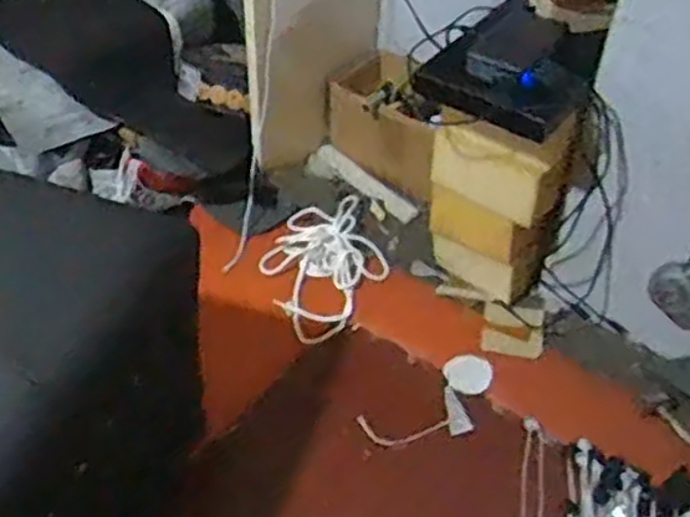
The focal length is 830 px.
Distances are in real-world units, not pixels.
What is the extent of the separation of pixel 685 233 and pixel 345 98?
53.1cm

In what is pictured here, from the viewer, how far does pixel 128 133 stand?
1.198 metres

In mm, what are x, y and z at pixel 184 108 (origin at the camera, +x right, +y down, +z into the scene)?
(-263, -246, 1342)

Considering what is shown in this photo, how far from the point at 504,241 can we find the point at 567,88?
0.249m

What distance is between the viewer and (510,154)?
1.051 metres

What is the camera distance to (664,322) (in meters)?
1.155

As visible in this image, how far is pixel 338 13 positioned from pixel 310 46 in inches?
2.91

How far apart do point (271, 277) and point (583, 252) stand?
434 millimetres

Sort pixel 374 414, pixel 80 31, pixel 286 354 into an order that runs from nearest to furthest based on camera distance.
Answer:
pixel 374 414
pixel 286 354
pixel 80 31

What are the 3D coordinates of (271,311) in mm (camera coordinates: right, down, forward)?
(-104, 74, 1167)

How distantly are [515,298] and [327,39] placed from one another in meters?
0.507

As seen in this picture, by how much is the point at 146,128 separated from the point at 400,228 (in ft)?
1.462

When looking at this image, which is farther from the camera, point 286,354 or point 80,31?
point 80,31

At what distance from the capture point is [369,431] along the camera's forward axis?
1.057m

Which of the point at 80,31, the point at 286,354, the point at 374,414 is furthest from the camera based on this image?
the point at 80,31

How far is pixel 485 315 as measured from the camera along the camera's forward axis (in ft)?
3.988

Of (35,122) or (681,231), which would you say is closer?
(681,231)

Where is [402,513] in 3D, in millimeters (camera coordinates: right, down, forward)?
(68, 309, 1030)

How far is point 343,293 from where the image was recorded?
1.195m

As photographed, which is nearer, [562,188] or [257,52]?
[562,188]

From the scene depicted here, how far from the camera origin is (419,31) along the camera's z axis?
1125 mm

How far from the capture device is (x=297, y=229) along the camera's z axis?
4.161ft

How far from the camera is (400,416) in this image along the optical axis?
1075 mm
